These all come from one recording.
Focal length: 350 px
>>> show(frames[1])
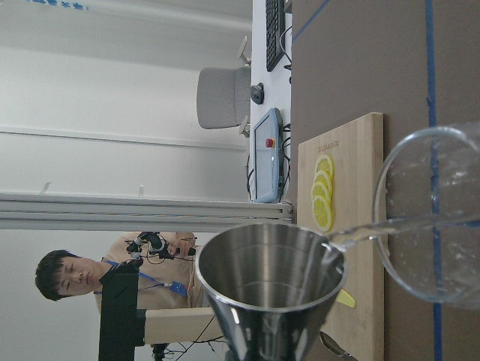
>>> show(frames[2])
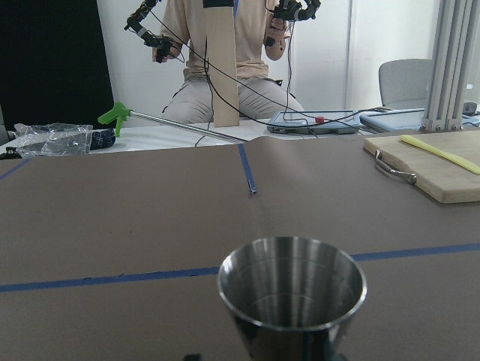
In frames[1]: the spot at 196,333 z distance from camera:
1271 millimetres
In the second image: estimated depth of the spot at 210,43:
1171 millimetres
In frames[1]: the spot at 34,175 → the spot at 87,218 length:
2092 millimetres
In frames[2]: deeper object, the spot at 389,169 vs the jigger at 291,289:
the spot at 389,169
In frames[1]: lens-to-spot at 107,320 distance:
1195 millimetres
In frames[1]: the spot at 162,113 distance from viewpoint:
2656 millimetres
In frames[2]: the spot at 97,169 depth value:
581 millimetres
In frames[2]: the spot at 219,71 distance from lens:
1132 millimetres
